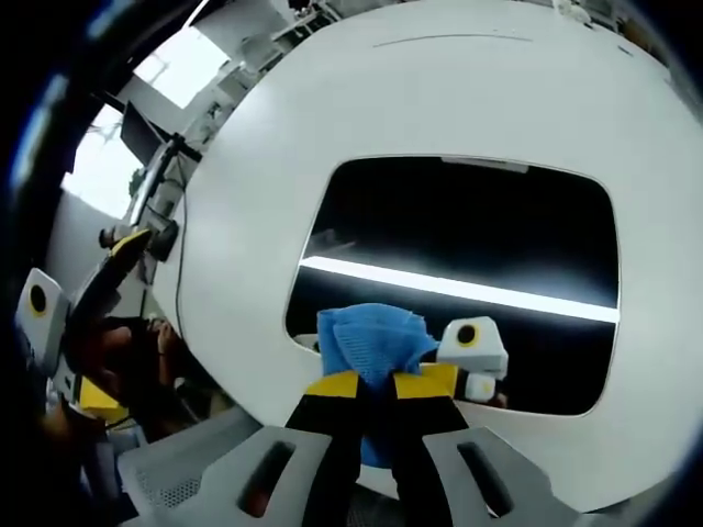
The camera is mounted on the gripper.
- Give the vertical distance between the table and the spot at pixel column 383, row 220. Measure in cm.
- 0.0 cm.
